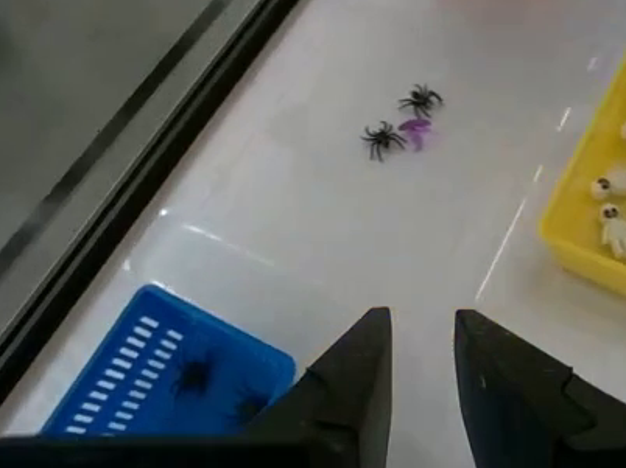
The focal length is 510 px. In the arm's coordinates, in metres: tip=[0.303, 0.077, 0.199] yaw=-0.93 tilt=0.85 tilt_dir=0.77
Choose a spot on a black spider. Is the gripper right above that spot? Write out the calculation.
Black spider: pixel (424, 98)
Going straight down, the gripper lands at: (451, 442)
Offset right in the image ≈ -0.003 m
Offset up in the image ≈ 0.249 m
Image right, in the arm's axes = (cos(yaw), sin(yaw)) = (cos(-0.93), sin(-0.93)) = (0.598, -0.802)
Image up, in the arm's axes = (-sin(yaw), cos(yaw)) = (0.802, 0.598)
Move = offset right × image right + offset up × image up = -0.003 × (0.598, -0.802) + 0.249 × (0.802, 0.598) = (0.198, 0.151) m
Target = tip + move = (0.303, 0.077) + (0.198, 0.151) = (0.501, 0.228) m
Length of the move = √(0.198² + 0.151²) = 0.249 m
Lined up (within 0.02 m)? 0.249 ≥ 0.02, so no
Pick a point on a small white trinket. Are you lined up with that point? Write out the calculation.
Small white trinket: pixel (620, 181)
Going straight down, the gripper lands at: (451, 442)
Offset right in the image ≈ 0.119 m
Offset up in the image ≈ 0.152 m
Image right, in the arm's axes = (cos(yaw), sin(yaw)) = (cos(-0.93), sin(-0.93)) = (0.598, -0.802)
Image up, in the arm's axes = (-sin(yaw), cos(yaw)) = (0.802, 0.598)
Move = offset right × image right + offset up × image up = 0.119 × (0.598, -0.802) + 0.152 × (0.802, 0.598) = (0.193, -0.005) m
Target = tip + move = (0.303, 0.077) + (0.193, -0.005) = (0.496, 0.072) m
Length of the move = √(0.193² + (-0.005)²) = 0.193 m
Lined up (within 0.02 m)? 0.193 ≥ 0.02, so no
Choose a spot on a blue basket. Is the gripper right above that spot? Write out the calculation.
Blue basket: pixel (130, 398)
Going straight down, the gripper lands at: (451, 442)
Offset right in the image ≈ -0.194 m
Offset up in the image ≈ 0.027 m
Image right, in the arm's axes = (cos(yaw), sin(yaw)) = (cos(-0.93), sin(-0.93)) = (0.598, -0.802)
Image up, in the arm's axes = (-sin(yaw), cos(yaw)) = (0.802, 0.598)
Move = offset right × image right + offset up × image up = -0.194 × (0.598, -0.802) + 0.027 × (0.802, 0.598) = (-0.094, 0.172) m
Target = tip + move = (0.303, 0.077) + (-0.094, 0.172) = (0.209, 0.249) m
Length of the move = √((-0.094)² + 0.172²) = 0.196 m
Lined up (within 0.02 m)? 0.196 ≥ 0.02, so no
